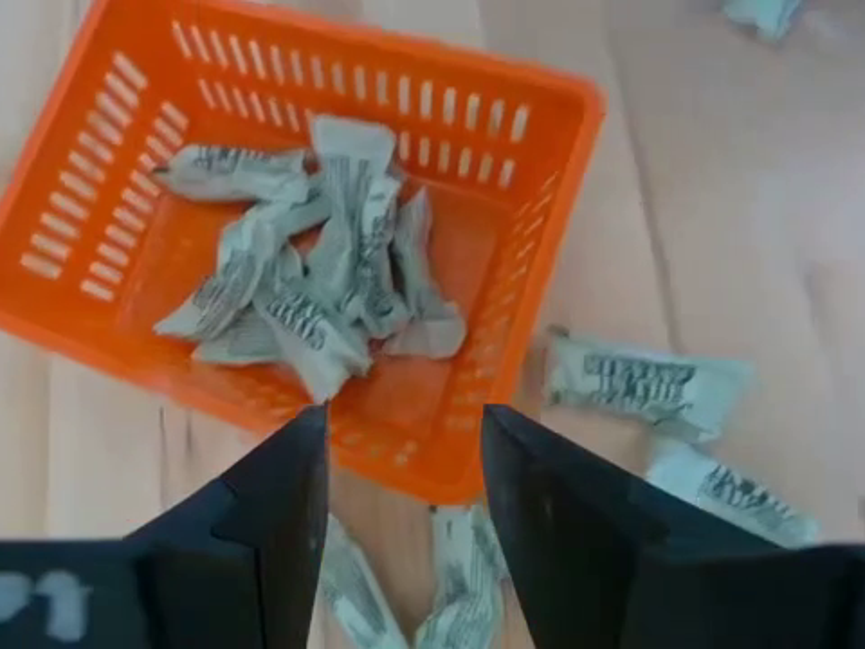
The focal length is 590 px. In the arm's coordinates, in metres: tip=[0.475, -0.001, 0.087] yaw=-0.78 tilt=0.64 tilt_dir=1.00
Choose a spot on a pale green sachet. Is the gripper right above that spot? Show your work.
Pale green sachet: at (664, 388)
Going straight down, the gripper lands at: (424, 451)
Error right in the image ≈ 0.072 m
Error up in the image ≈ 0.019 m
Image right, in the arm's axes = (cos(yaw), sin(yaw)) = (cos(-0.78), sin(-0.78)) = (0.711, -0.703)
Image up, in the arm's axes = (-sin(yaw), cos(yaw)) = (0.703, 0.711)
Move = error right × image right + error up × image up = 0.072 × (0.711, -0.703) + 0.019 × (0.703, 0.711) = (0.065, -0.037) m
New position = tip + move = (0.475, -0.001) + (0.065, -0.037) = (0.540, -0.038) m
Length of the move = √(0.065² + (-0.037)²) = 0.075 m
Lined up (within 0.02 m)? 0.075 ≥ 0.02, so no
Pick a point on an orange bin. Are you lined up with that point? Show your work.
Orange bin: at (191, 71)
Going straight down, the gripper lands at: (424, 451)
Error right in the image ≈ -0.076 m
Error up in the image ≈ 0.131 m
Image right, in the arm's axes = (cos(yaw), sin(yaw)) = (cos(-0.78), sin(-0.78)) = (0.711, -0.703)
Image up, in the arm's axes = (-sin(yaw), cos(yaw)) = (0.703, 0.711)
Move = error right × image right + error up × image up = -0.076 × (0.711, -0.703) + 0.131 × (0.703, 0.711) = (0.038, 0.147) m
New position = tip + move = (0.475, -0.001) + (0.038, 0.147) = (0.513, 0.146) m
Length of the move = √(0.038² + 0.147²) = 0.152 m
Lined up (within 0.02 m)? 0.152 ≥ 0.02, so no
